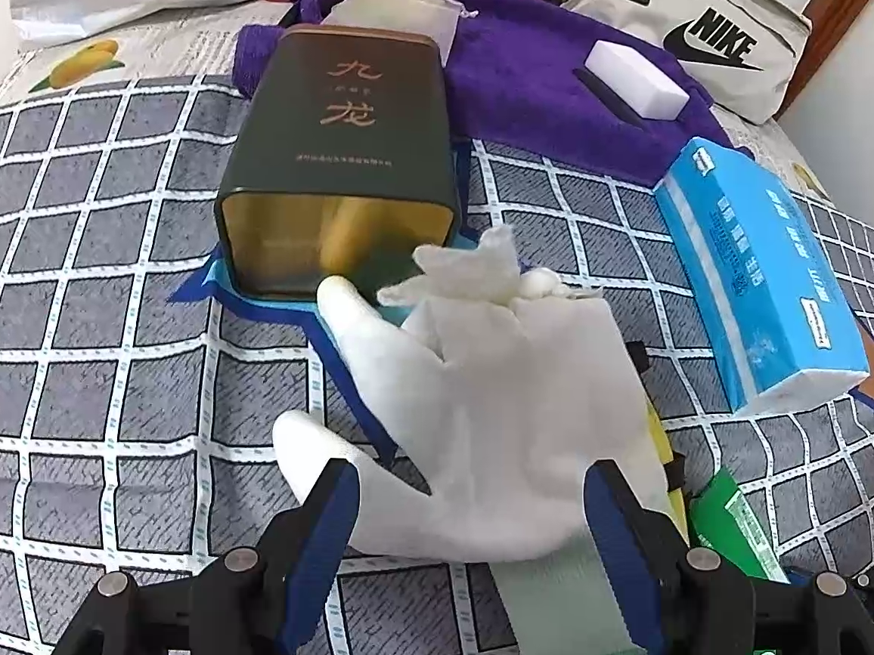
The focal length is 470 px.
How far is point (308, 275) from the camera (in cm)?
16.5
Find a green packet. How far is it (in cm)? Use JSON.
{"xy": [725, 525], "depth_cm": 17.6}
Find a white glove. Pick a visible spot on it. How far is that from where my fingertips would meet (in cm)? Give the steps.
Where the fingertips would meet: at (471, 471), depth ≈ 13.1 cm
White glove: at (502, 403), depth ≈ 14.0 cm
Forward = object depth − fingertip depth = 14.0 − 13.1 = 0.9 cm
Right of the fingertips ≈ 0.9 cm
Down from the fingertips ≈ -1.9 cm
Total distance = √(forward² + right² + down²) = √(0.9² + 0.9² + (-1.9)²) = 2.3 cm
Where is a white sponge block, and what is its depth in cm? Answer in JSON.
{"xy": [624, 68], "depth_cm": 31.5}
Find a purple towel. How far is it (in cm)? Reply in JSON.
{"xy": [515, 92], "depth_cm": 22.4}
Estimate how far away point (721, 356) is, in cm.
22.0
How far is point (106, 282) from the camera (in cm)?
15.0
